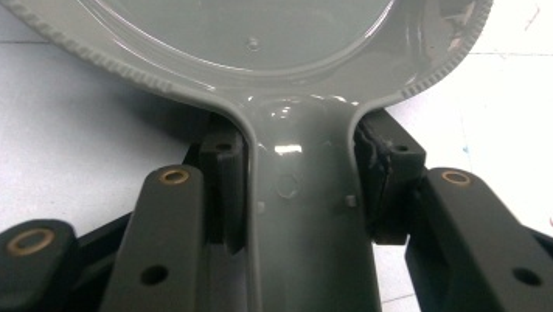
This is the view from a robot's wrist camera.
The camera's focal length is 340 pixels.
Say how far the dustpan located at (x=255, y=19) is from the surface at (x=413, y=204). Use m.
Approximately 0.076 m
So how far away from us is the dustpan located at (x=255, y=19) in this picture (m)?
Approximately 0.113 m
Estimate the camera's range to the surface at (x=216, y=187). Use m.
Approximately 0.083 m
The surface at (x=24, y=219) and the surface at (x=528, y=56): which is further from the camera?
The surface at (x=528, y=56)
From this vantage point, how far off is the surface at (x=252, y=289) (m)?
Approximately 0.082 m
